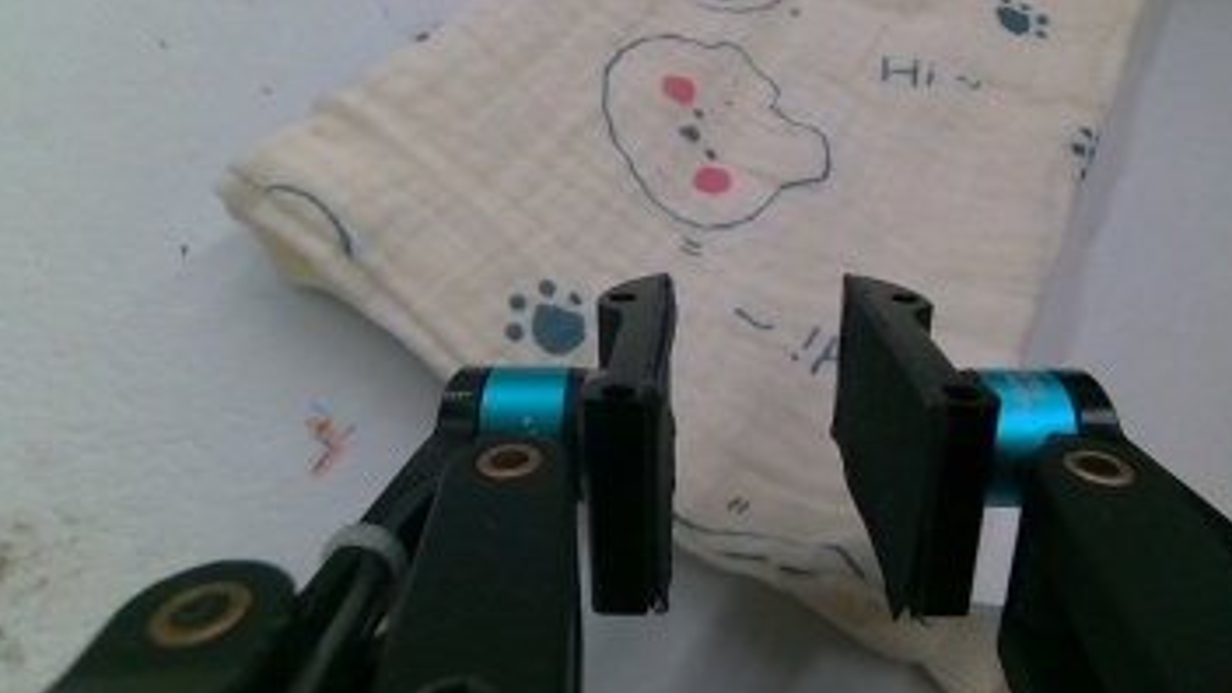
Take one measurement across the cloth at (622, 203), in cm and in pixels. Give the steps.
Actual size: about 15.4 cm
Edges: (284, 130), (1036, 293)
Size in pixels = sqrt((1036 - 284)^2 + (293 - 130)^2) = 769 px
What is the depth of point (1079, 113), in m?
0.192
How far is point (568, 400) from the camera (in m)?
0.079
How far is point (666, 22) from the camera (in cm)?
18.2
